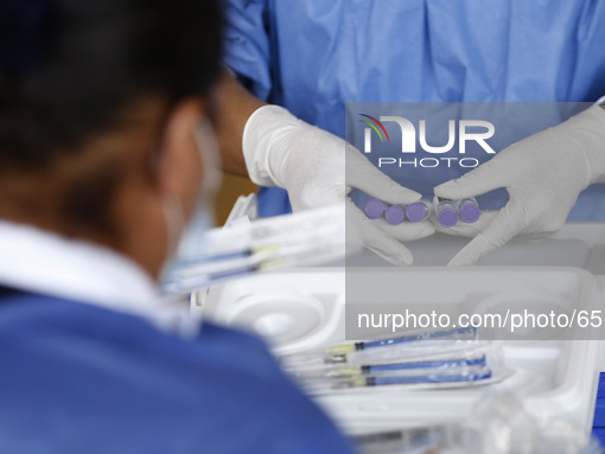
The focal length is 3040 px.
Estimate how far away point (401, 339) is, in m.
1.962
